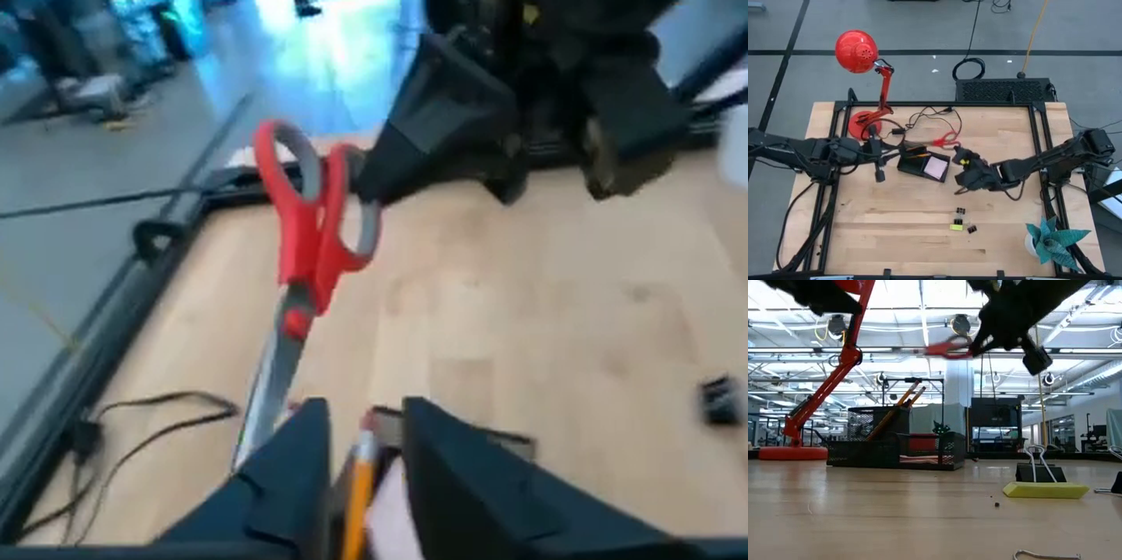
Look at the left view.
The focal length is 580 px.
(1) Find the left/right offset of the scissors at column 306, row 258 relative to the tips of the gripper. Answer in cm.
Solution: 1.1 cm to the left
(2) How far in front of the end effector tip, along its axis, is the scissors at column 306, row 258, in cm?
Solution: 12.5 cm
